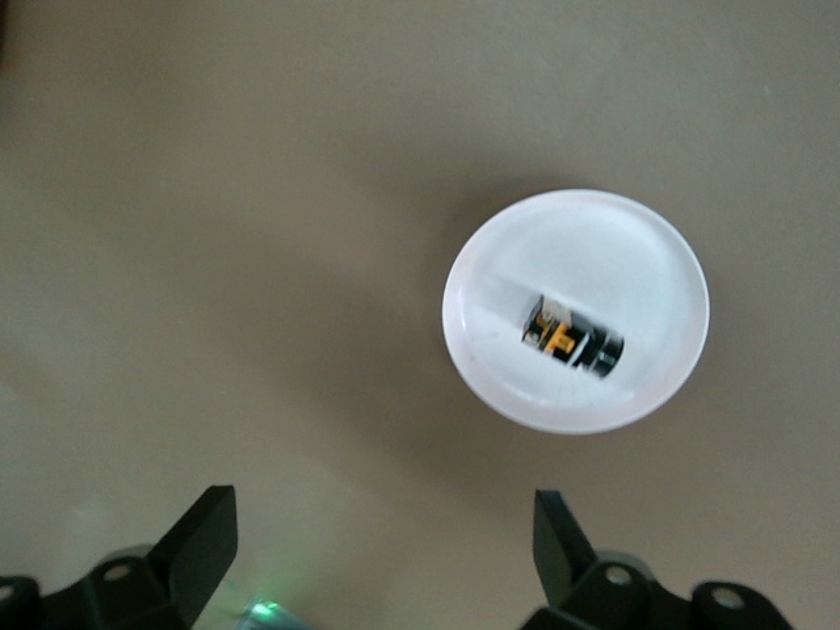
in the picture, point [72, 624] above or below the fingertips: below
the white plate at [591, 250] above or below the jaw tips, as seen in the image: above
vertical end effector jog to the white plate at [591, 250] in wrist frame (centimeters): up by 8
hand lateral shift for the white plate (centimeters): right by 13
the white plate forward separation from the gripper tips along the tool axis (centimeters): 20
